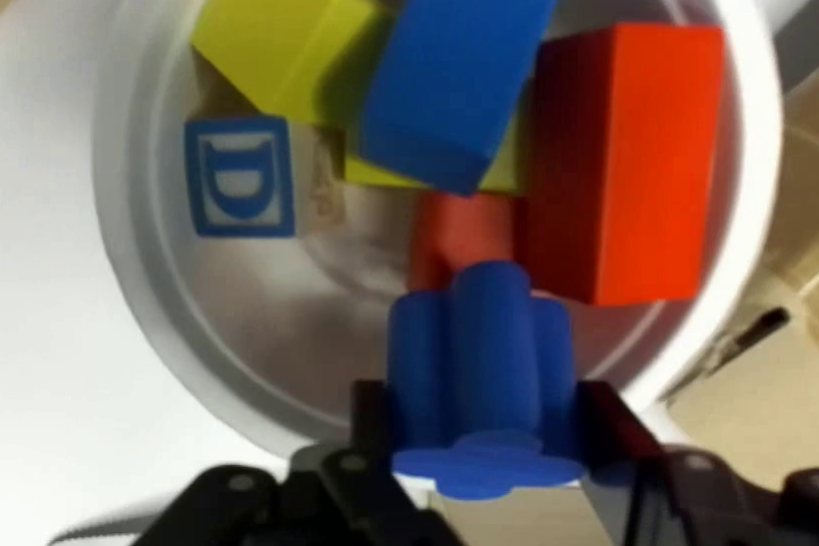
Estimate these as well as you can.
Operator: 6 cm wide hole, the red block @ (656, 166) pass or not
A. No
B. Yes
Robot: B. Yes
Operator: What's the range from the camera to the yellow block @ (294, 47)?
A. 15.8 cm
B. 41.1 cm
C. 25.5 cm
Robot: A. 15.8 cm
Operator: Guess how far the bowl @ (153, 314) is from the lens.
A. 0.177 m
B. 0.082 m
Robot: A. 0.177 m
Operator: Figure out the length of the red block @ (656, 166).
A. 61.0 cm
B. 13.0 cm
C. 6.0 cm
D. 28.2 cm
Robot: C. 6.0 cm
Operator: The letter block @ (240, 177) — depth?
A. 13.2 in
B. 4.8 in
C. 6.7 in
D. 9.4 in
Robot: C. 6.7 in
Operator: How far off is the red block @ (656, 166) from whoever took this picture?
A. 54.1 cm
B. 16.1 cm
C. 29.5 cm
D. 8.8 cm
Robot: B. 16.1 cm
